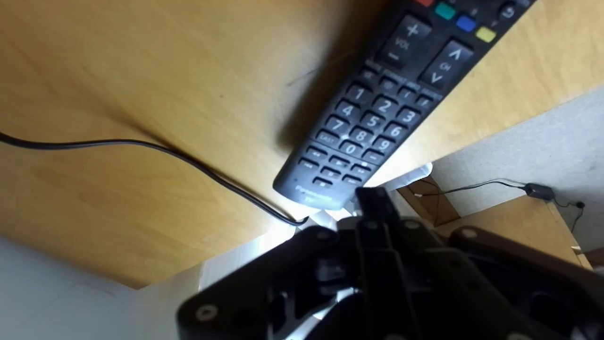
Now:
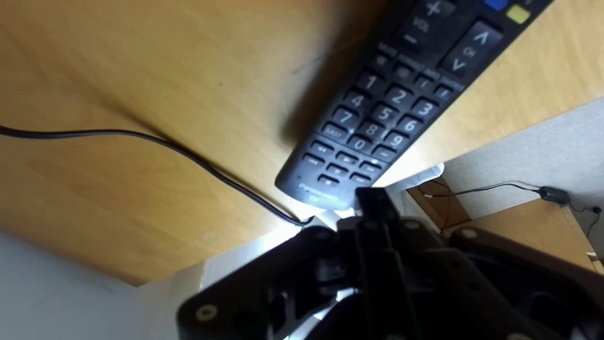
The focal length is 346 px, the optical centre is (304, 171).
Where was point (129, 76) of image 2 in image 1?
[136, 90]
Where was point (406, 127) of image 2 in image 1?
[392, 133]
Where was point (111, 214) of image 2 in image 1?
[115, 219]
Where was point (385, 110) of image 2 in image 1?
[373, 118]
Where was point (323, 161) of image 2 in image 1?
[318, 165]
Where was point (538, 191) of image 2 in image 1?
[523, 187]
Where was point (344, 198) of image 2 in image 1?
[337, 198]
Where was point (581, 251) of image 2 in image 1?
[566, 245]
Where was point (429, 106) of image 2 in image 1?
[412, 114]
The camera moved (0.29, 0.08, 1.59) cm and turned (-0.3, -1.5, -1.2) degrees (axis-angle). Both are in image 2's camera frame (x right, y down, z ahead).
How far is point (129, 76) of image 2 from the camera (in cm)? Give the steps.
Match in image 1: (136, 90)
Lens distortion: small
Corrected for the turn = (136, 90) rotated by (0.3, 1.5, 1.2) degrees = (149, 86)
Shift in x = 149 - 129 = 20 px
Pixels from centre = 149 - 304 = -155 px
Depth = (focal length × move right - pixels from centre × move ahead) / shift = (346 × 0.29 - (-155) × 1.59) / 20 = (100.34 - (-246.45)) / 20 = 346.79 / 20 = 17.3 cm
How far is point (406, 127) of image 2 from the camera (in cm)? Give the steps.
Match in image 1: (392, 133)
Lens distortion: small
Corrected for the turn = (392, 133) rotated by (0.3, 1.5, 1.2) degrees = (403, 133)
Shift in y = 133 - 127 = 6 px, too small to triangulate
Depth by eye ≈ 16.4 cm
